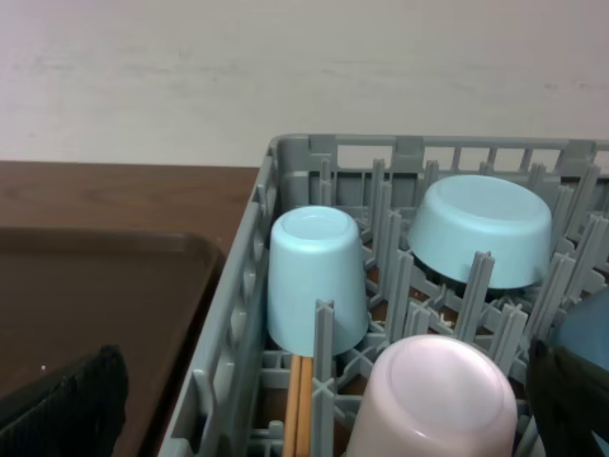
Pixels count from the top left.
Let me know the depth of the surface at (x=307, y=356).
=> 0.276 meters
nearer the camera? the surface at (x=340, y=141) or the surface at (x=315, y=75)
=> the surface at (x=340, y=141)
Range to the surface at (x=95, y=175)?
=> 0.598 meters
From the camera's viewpoint, is the surface at (x=415, y=427) closer in than the surface at (x=599, y=62)? Return a boolean.
=> true
What's the length of the vector from the surface at (x=599, y=62) to the surface at (x=340, y=141)?
=> 0.365 meters
What's the distance from my viewpoint to the surface at (x=221, y=234)?
=> 0.462 meters
Estimate the real-world distance between the surface at (x=307, y=356) and the surface at (x=221, y=234).
=> 0.223 meters
